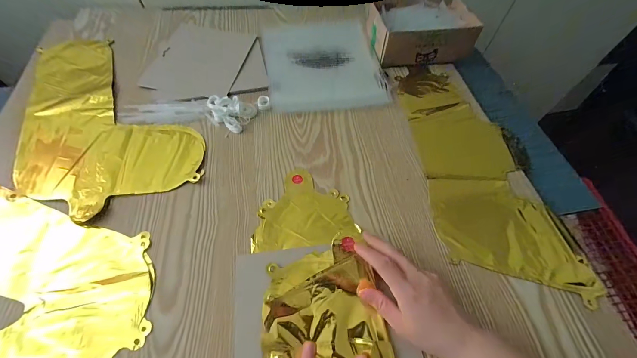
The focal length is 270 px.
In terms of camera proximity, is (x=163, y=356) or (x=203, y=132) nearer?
(x=163, y=356)

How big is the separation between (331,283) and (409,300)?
8.8 centimetres

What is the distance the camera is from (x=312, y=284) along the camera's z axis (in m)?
0.312

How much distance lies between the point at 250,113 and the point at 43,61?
41.6cm

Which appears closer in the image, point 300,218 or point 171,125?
point 300,218

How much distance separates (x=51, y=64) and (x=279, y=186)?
0.503 m

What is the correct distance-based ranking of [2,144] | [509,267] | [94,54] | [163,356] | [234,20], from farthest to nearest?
[234,20]
[94,54]
[2,144]
[509,267]
[163,356]

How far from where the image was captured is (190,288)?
12.32 inches

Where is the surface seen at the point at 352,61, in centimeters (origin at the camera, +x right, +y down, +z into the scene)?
(6.7, -23.0, 53.1)

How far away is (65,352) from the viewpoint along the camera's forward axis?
0.275 metres

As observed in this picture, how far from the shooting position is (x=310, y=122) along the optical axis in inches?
17.91

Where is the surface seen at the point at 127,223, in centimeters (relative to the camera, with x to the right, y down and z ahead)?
(-24.7, 5.8, 35.2)

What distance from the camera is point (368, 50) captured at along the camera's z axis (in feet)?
1.789

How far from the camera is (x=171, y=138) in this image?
430 millimetres

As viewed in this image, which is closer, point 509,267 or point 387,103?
point 509,267

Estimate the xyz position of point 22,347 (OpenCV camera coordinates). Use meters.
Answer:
(-0.298, 0.169, 0.274)

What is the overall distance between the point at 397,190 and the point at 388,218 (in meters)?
0.047

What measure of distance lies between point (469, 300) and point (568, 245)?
17.6 cm

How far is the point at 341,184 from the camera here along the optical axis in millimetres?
393

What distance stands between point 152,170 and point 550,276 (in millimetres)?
542

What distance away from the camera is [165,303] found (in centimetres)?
30.3

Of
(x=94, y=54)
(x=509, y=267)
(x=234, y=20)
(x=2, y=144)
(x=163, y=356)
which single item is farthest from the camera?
(x=234, y=20)

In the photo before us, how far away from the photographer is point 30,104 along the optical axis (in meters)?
0.442
